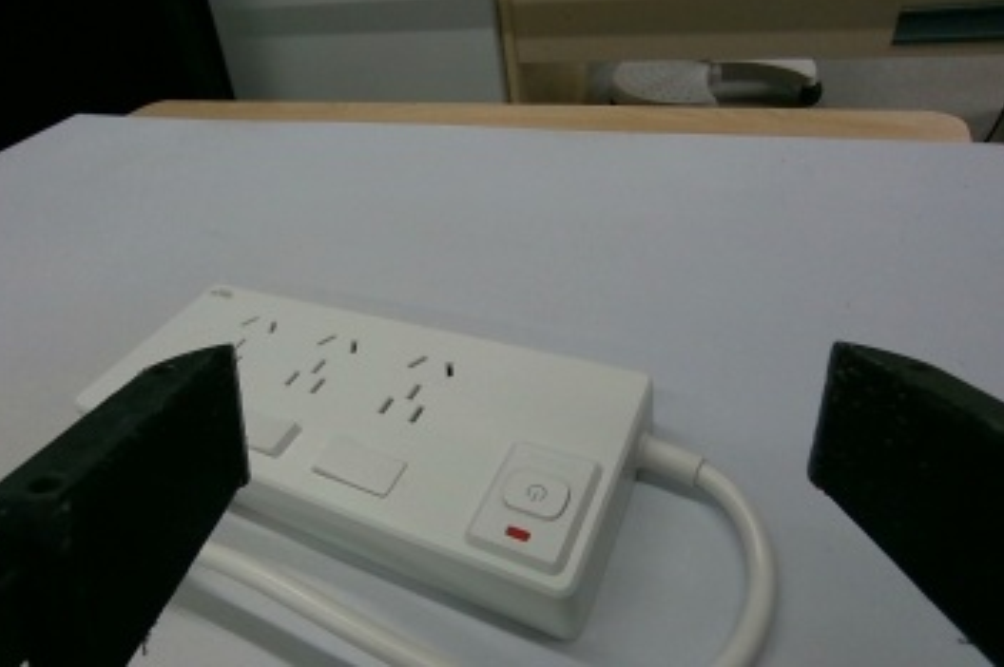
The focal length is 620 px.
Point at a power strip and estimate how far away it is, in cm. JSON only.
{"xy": [440, 443], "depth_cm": 20.1}
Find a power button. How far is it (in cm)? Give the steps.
Position in the image: (534, 488)
Endpoints: (505, 483), (567, 504)
Apparent span = √((567 - 505)² + (504 - 483)²) = 65 px
Physical span ≈ 1.9 cm
Depth = focal length · physical span / apparent span = 620 · 1.9 / 65 = 18.1 cm
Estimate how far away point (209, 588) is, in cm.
19.8
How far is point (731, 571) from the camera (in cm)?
17.9
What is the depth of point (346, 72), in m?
1.517
